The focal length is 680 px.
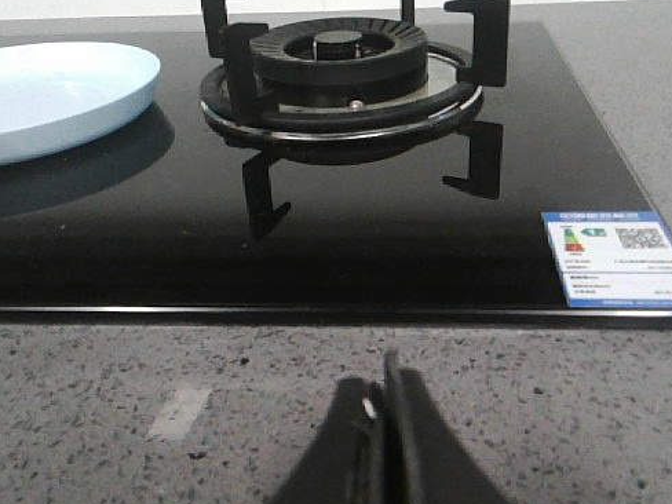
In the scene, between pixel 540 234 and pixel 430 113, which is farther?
pixel 430 113

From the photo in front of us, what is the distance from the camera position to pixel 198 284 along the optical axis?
252 millimetres

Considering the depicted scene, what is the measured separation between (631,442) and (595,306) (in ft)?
0.174

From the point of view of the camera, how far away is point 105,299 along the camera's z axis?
0.817 ft

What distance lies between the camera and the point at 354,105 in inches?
15.00

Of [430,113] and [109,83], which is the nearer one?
[430,113]

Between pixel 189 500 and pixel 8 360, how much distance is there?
0.093 m

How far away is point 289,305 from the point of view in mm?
238

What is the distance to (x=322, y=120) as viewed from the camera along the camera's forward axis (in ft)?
1.190

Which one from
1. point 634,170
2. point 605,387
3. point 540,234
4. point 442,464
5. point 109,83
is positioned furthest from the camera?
point 109,83

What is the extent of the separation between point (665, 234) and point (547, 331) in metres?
0.075

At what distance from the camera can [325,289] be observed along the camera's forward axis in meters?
0.244

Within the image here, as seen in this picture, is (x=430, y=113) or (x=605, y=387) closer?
(x=605, y=387)

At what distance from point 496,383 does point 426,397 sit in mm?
110

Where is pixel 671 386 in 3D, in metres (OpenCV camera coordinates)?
(0.100, 0.040, 0.199)

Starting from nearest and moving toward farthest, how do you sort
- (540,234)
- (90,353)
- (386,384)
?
1. (386,384)
2. (90,353)
3. (540,234)

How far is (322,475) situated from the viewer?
0.269ft

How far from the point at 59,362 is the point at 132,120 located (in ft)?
0.695

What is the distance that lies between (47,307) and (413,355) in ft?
0.431

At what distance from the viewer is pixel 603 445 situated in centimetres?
18.2

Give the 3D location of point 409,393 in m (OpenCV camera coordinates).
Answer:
(0.011, 0.021, 0.103)

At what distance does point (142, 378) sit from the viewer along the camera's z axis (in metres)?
0.219

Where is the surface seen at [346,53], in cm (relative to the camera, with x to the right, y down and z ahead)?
(0.6, -12.0, 40.7)
